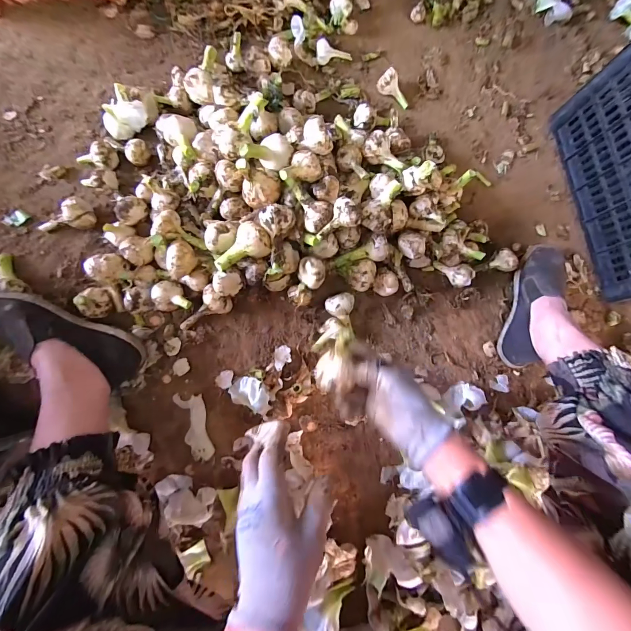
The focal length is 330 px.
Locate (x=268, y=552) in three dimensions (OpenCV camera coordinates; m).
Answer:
(-0.041, 0.204, 0.284)

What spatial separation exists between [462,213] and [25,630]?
856 millimetres

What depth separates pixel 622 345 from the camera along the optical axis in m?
0.69

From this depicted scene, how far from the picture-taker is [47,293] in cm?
56.7

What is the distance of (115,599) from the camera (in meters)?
0.36

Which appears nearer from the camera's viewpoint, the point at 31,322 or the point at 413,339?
the point at 31,322

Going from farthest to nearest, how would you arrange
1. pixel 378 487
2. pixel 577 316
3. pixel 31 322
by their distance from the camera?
pixel 577 316
pixel 378 487
pixel 31 322

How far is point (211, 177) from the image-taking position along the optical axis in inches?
22.06

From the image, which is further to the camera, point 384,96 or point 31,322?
point 384,96

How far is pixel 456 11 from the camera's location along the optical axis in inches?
28.27

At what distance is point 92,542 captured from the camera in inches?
13.91

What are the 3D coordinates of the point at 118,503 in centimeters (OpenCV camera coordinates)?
(-23.6, 22.5, 39.5)

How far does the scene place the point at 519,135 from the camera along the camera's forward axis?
2.382 ft

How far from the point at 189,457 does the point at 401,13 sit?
100.2 centimetres

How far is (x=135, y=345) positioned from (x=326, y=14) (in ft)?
2.59

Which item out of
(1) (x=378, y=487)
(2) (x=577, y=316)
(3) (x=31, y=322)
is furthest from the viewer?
(2) (x=577, y=316)

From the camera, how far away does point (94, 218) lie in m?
0.59

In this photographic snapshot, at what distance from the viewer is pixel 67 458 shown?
396mm

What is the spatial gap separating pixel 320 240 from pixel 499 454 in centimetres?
46.1

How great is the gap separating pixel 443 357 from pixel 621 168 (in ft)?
1.57

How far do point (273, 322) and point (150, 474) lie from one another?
330 mm

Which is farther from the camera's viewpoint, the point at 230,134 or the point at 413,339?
the point at 413,339

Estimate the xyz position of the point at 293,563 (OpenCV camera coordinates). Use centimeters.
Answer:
(-1.9, 21.1, 28.0)
